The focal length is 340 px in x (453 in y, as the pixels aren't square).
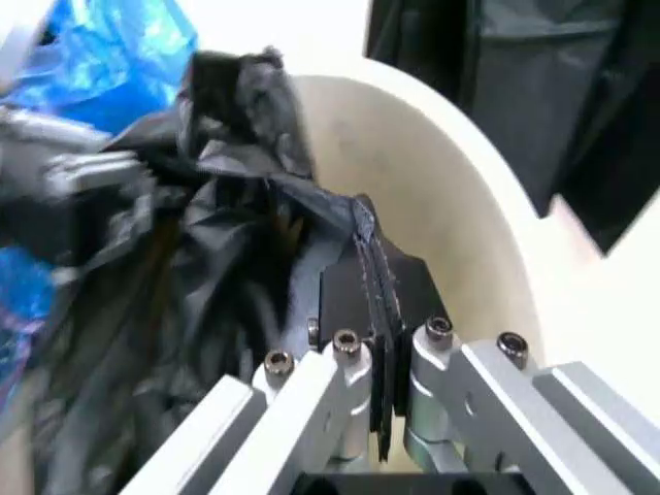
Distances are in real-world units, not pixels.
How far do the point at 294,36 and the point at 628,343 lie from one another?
0.456 m

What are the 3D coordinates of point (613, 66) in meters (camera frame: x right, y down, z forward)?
(0.213, -0.101, 0.244)

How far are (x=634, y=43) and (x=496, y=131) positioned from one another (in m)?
0.093

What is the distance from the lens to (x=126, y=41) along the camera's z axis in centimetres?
49.9

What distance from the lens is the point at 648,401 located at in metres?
0.348

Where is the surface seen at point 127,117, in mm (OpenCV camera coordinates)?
(-300, -150, 505)

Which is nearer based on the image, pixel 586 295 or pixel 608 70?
pixel 608 70

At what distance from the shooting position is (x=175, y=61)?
52.2 centimetres

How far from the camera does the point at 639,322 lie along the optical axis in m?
0.326

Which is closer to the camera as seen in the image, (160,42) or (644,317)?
(644,317)

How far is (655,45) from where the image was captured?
223mm

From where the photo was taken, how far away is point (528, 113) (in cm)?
27.6

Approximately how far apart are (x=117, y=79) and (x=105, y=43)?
46mm

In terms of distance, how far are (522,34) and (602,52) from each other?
0.190 ft

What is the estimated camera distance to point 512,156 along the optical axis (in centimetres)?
29.3

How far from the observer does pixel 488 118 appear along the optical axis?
0.282m
